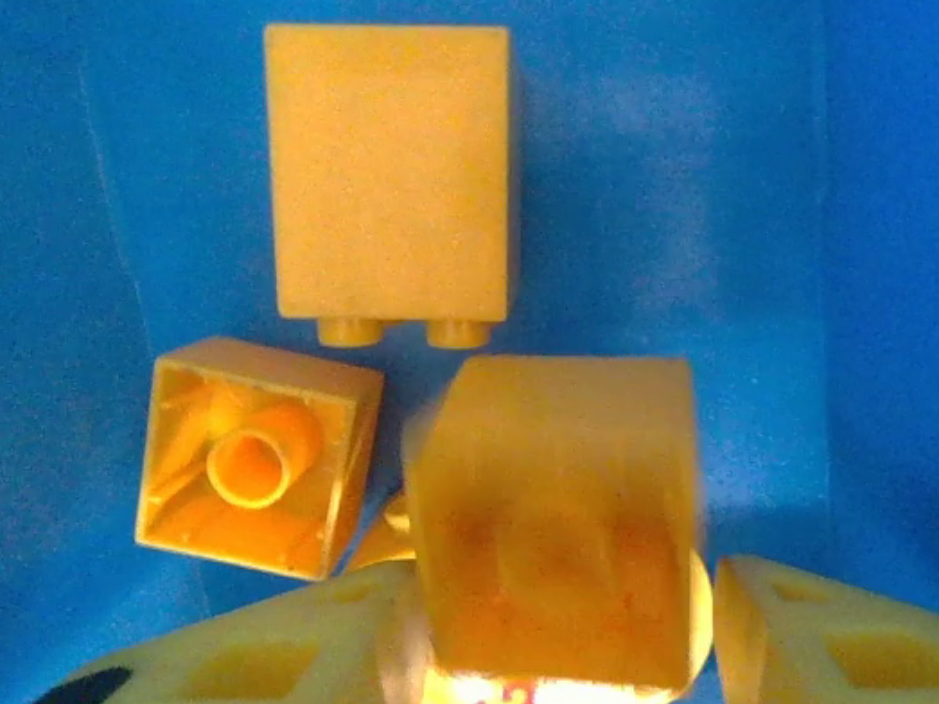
[request] Give me the in-plane correction for aiming the gripper at the blurred yellow brick seen at <553, 521>.
[reply] left 0.002 meters / up 0.018 meters
[request] What's the distance from my viewpoint to the blurred yellow brick seen at <553, 521>?
[1] 0.049 meters [2] 0.080 meters
[reply] 2
